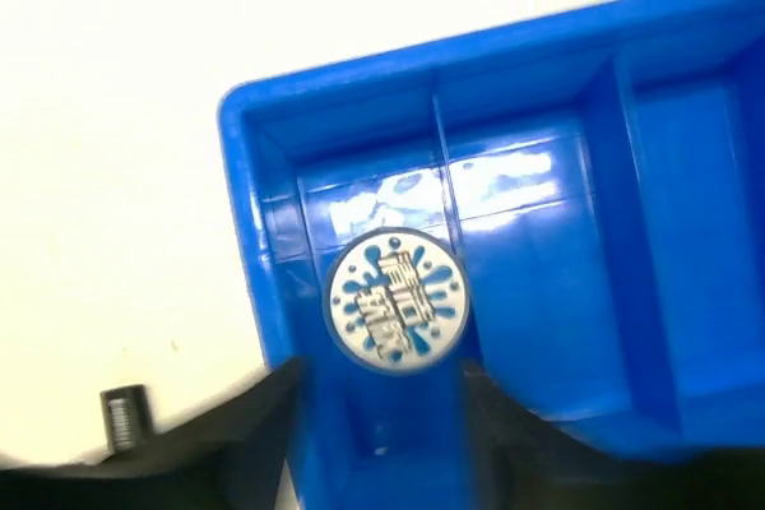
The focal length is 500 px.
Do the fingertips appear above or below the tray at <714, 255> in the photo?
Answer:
Below.
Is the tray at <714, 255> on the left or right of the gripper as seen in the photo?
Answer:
Right.
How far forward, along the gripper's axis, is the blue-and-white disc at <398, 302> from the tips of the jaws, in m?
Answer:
0.057 m.
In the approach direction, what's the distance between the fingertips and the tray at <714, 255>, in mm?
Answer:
118 mm.
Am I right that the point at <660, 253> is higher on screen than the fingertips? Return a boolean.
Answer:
True.
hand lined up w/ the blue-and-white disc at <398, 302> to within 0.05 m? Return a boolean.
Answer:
True
